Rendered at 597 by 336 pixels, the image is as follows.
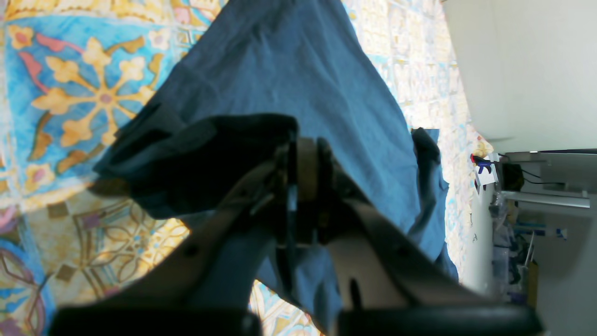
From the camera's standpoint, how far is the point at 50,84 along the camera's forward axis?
125mm

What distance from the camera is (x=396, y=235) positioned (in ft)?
0.227

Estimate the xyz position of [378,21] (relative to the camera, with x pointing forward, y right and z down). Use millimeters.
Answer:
(385, 115, -228)

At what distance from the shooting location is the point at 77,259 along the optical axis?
131mm

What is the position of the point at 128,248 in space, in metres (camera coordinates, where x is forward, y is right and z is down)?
(0.148, -0.103, 0.046)

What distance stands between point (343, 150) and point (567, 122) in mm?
865

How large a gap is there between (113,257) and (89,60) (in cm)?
11.0

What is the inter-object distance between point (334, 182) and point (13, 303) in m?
0.158

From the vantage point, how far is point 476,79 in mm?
724

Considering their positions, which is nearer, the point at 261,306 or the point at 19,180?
the point at 19,180

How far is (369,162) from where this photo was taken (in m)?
0.338

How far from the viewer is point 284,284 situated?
0.222 m

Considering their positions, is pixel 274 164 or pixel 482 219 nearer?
pixel 274 164

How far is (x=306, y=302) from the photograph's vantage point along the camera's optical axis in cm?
23.4

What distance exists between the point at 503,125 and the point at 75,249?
107.0cm

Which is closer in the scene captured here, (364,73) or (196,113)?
(196,113)

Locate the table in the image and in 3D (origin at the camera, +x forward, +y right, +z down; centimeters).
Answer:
[70, 85], at (13.1, -12.2, -4.4)

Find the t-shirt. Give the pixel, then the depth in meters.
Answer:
(299, 69), 0.252 meters

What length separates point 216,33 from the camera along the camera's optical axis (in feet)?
0.627
